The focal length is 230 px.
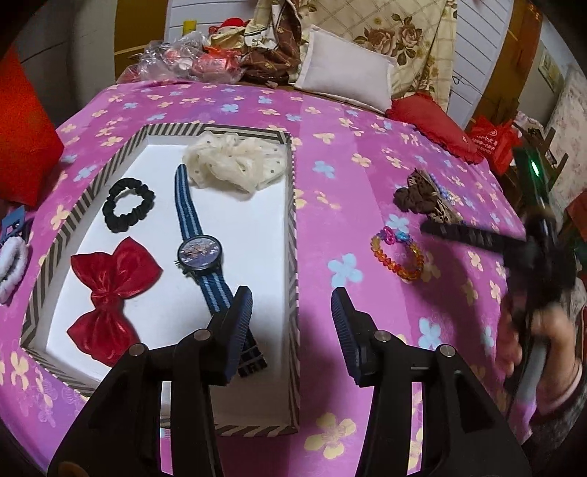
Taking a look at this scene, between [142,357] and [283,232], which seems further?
[283,232]

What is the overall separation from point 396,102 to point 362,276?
907mm

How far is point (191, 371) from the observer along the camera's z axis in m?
0.062

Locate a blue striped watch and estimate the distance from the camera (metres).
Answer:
[200, 253], 0.178 metres

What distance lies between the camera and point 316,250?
0.735ft

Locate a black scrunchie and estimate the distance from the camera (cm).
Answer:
(128, 204), 20.7 cm

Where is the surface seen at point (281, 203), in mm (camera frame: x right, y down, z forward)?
(-9, -40, 252)

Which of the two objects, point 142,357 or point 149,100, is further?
point 149,100

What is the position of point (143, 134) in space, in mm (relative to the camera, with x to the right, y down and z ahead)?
(-220, -158, 259)

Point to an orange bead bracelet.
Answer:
[397, 253]

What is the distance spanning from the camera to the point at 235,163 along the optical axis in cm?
23.0

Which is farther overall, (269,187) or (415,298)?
(269,187)

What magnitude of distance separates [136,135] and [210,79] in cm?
53.2

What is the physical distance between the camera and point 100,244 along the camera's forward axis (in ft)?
0.558

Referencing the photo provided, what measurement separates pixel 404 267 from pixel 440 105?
1079mm

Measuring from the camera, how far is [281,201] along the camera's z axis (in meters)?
0.255

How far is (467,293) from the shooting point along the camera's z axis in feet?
0.749

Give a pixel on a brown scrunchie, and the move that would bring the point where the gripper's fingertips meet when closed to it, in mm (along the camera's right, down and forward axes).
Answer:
(414,197), offset (187, -97, 168)

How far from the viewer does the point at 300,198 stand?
0.876ft

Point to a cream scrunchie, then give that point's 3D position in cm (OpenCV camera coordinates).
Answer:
[234,163], at (-6.0, -8.2, 22.9)

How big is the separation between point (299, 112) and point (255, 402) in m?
0.529

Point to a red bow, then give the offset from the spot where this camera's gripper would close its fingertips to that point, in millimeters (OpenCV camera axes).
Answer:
[110,290], offset (-141, 5, 2)

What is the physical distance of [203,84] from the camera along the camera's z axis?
529 mm
